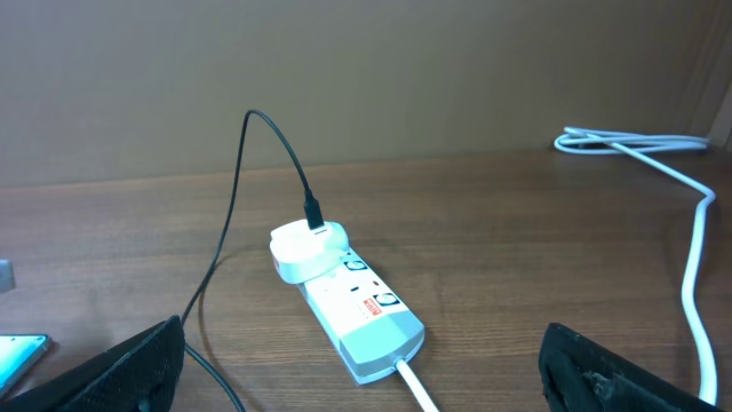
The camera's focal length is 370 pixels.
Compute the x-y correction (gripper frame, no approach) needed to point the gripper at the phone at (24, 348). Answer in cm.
left by 28.8 cm, down by 16.9 cm
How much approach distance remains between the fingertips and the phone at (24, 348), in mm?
160 mm
